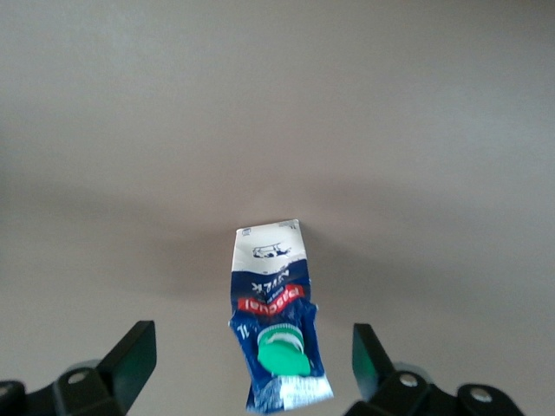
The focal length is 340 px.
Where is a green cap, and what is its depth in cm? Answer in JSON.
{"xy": [282, 357], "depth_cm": 21.5}
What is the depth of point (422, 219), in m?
0.401
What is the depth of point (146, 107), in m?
0.359
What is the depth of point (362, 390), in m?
0.128
